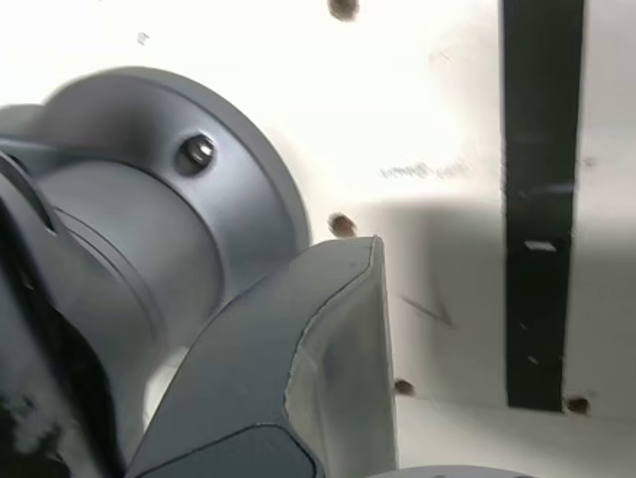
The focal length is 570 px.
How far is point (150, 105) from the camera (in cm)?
16.4
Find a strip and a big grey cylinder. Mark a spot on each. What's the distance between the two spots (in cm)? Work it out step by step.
Strip: pixel (540, 164), depth ≈ 15.6 cm
Big grey cylinder: pixel (135, 224), depth ≈ 15.5 cm
Offset across the image ≈ 11.3 cm
Depth offset = 15.6 − 15.5 = 0.1 cm
Distance = √(offset across the image² + depth offset²) = √(11.3² + 0.1²) = 11.3 cm
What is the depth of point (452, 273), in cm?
18.4
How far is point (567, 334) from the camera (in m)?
0.185
